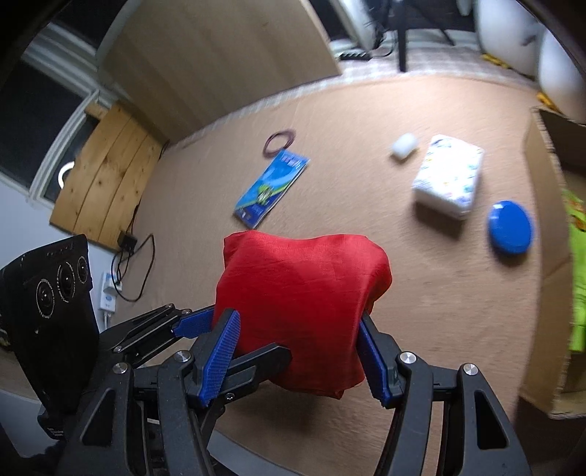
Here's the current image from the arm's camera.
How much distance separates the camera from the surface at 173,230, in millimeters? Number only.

392

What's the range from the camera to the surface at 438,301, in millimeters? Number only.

156

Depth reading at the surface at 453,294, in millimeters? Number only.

151

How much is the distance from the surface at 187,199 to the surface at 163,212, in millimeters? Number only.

101

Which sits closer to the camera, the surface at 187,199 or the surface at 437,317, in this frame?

surface at 437,317

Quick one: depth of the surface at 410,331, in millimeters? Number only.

160

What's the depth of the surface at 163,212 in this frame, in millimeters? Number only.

447

